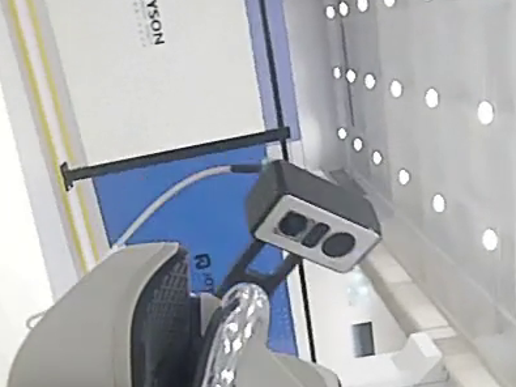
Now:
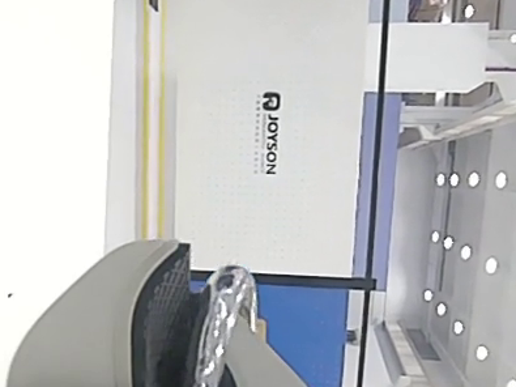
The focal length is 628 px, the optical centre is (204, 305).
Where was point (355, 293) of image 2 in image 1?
[272, 146]
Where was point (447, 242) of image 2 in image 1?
[349, 75]
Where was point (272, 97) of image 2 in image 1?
out of view
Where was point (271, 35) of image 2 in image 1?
out of view
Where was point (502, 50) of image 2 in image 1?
out of view
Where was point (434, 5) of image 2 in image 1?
out of view
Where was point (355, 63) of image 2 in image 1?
out of view
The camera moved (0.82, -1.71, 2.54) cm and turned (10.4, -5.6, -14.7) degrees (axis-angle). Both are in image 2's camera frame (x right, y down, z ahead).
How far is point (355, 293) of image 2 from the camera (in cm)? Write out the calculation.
In image 1: (272, 146)
Lens distortion: small
Without the rotation = (272, 146) rotated by (-10.4, 5.6, 14.7) degrees = (355, 290)
Shift in y = 290 - 293 = -3 px, too small to triangulate
Estimated depth ≈ 332.3 cm
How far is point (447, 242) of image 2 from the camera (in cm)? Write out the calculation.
In image 1: (349, 75)
Lens distortion: small
Without the rotation = (349, 75) rotated by (-10.4, 5.6, 14.7) degrees = (446, 242)
Shift in x = 446 - 447 = -1 px, too small to triangulate
Estimated depth ≈ 797.2 cm
